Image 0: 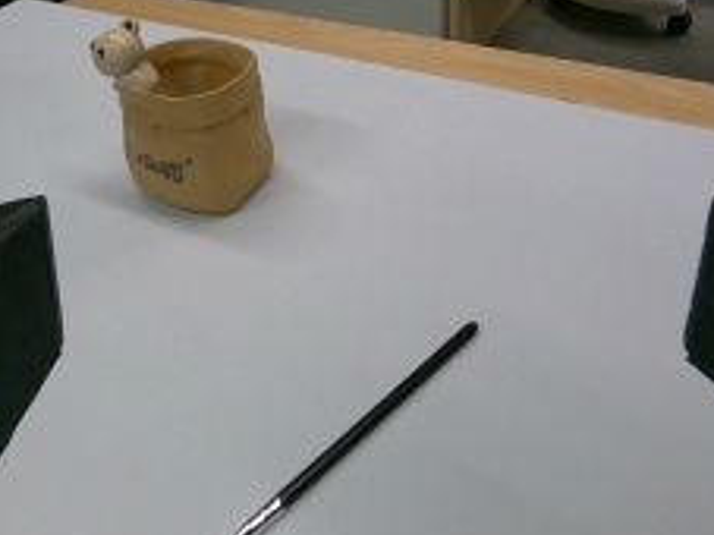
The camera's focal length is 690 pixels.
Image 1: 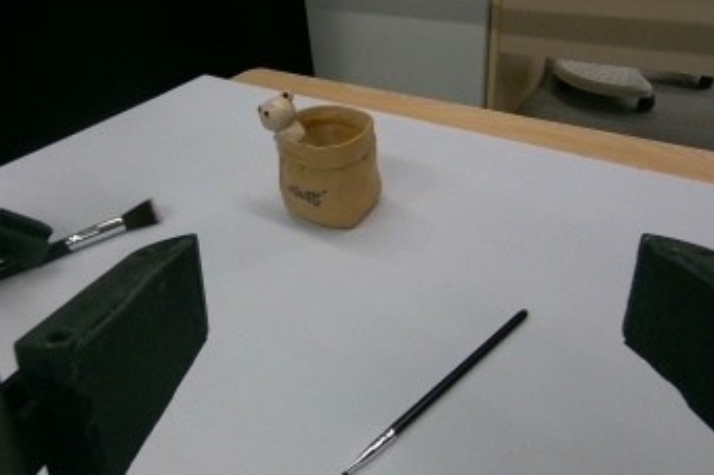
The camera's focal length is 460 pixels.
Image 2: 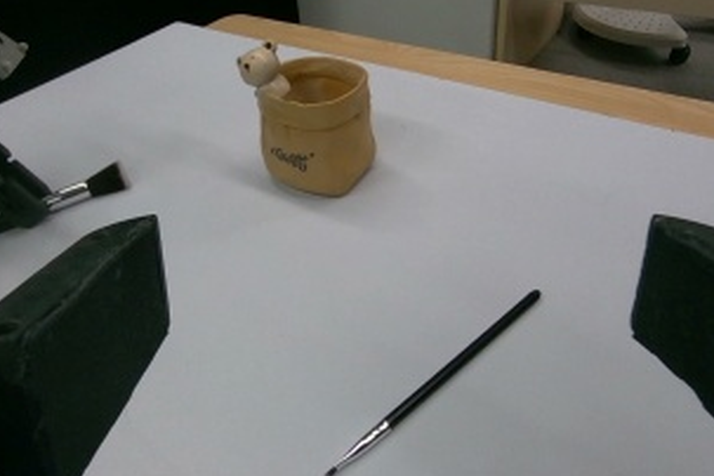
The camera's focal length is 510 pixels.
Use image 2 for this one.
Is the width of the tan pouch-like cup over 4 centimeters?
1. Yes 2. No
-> 1
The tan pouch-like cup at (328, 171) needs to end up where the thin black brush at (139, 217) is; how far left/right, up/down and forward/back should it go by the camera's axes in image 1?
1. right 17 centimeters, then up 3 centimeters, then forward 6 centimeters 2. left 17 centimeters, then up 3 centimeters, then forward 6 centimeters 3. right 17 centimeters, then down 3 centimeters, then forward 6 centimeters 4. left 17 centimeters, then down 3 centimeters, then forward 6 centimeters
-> 4
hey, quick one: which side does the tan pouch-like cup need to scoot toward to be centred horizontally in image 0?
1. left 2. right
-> 2
